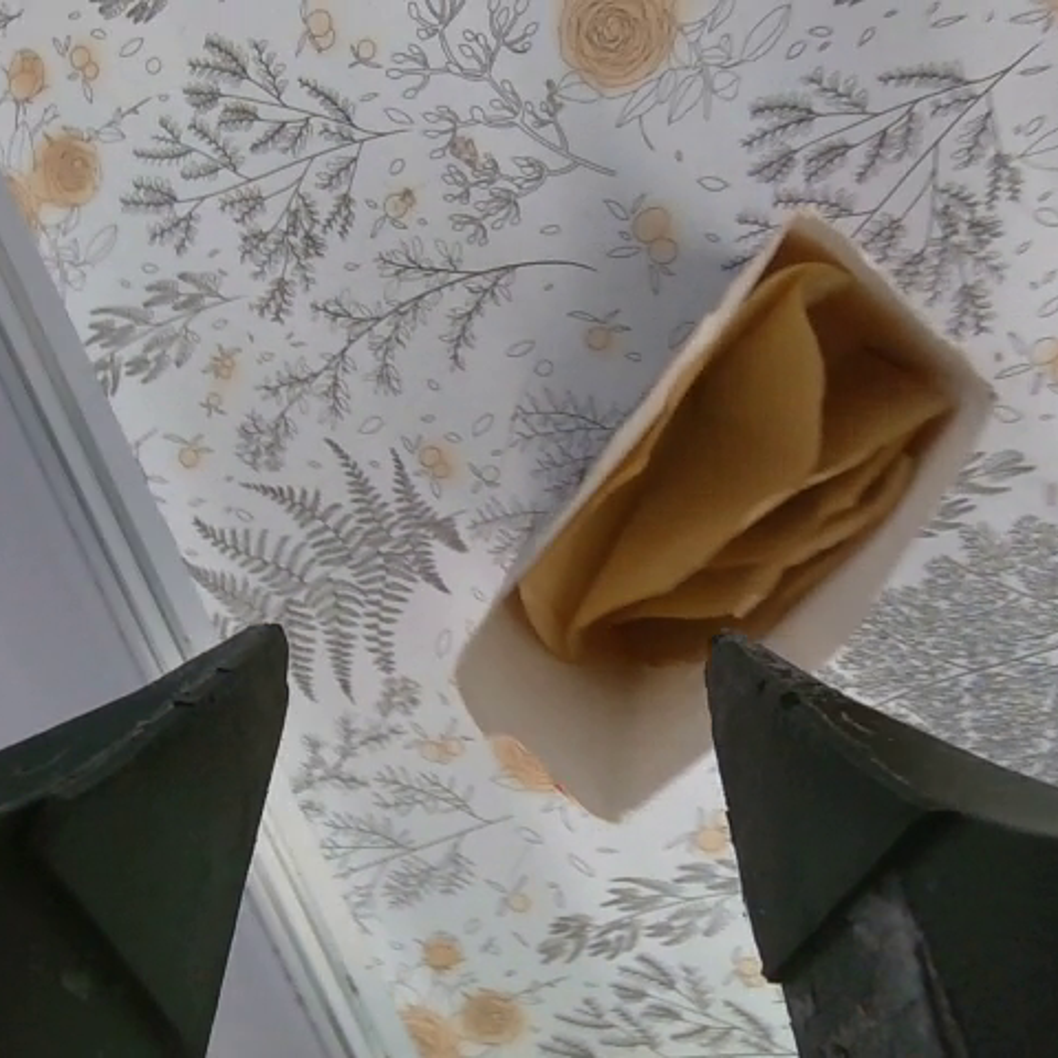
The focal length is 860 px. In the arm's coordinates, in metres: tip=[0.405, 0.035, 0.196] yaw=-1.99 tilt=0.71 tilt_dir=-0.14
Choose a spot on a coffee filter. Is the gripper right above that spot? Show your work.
Coffee filter: pixel (750, 492)
Where the gripper would land: (568, 549)
Offset right in the picture ≈ 0.045 m
Offset up in the picture ≈ 0.019 m
Picture right, in the arm's axes = (cos(yaw), sin(yaw)) = (cos(-1.99), sin(-1.99)) = (-0.407, -0.913)
Picture up, in the arm's axes = (-sin(yaw), cos(yaw)) = (0.913, -0.407)
Move = offset right × picture right + offset up × picture up = 0.045 × (-0.407, -0.913) + 0.019 × (0.913, -0.407) = (-0.001, -0.049) m
Goal = tip + move = (0.405, 0.035) + (-0.001, -0.049) = (0.404, -0.014) m
Distance to move = √((-0.001)² + (-0.049)²) = 0.049 m
Lined up (within 0.02 m)? 0.049 ≥ 0.02, so no
